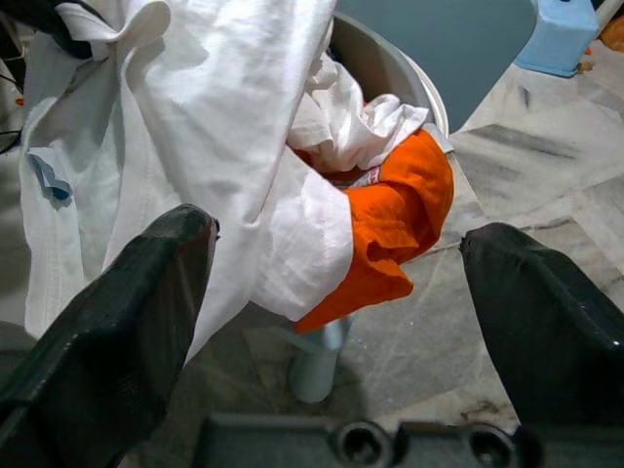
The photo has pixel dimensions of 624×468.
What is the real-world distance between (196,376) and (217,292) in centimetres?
59.4

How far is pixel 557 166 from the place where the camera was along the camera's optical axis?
119.1 centimetres

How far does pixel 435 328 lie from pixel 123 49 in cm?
80.0

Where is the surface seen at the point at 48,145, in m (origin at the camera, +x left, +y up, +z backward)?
(0.169, 0.054, -0.256)

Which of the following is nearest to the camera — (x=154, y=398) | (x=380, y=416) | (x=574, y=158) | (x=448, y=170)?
(x=154, y=398)

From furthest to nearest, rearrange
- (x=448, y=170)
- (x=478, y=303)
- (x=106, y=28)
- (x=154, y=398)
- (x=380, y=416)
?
(x=380, y=416)
(x=448, y=170)
(x=106, y=28)
(x=478, y=303)
(x=154, y=398)

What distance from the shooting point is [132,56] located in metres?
0.253

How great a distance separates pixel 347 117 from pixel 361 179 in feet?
0.181

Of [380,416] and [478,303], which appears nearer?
[478,303]

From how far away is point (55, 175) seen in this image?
240mm

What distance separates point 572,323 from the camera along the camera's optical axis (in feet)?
0.206

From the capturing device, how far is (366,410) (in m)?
0.759

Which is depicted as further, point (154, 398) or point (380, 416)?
point (380, 416)

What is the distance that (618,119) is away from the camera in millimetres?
1342

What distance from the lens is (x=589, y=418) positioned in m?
0.062

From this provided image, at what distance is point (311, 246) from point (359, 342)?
624 mm

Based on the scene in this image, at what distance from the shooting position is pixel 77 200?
0.247 metres

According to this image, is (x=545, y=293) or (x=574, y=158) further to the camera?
(x=574, y=158)

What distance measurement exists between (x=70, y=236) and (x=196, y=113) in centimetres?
10.7

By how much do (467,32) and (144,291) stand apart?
0.478m

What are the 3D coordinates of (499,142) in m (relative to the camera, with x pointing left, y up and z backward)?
(-0.583, 0.267, -1.211)

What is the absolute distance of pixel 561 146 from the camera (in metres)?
1.237

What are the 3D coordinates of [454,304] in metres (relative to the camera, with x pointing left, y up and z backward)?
(-0.331, -0.171, -0.901)
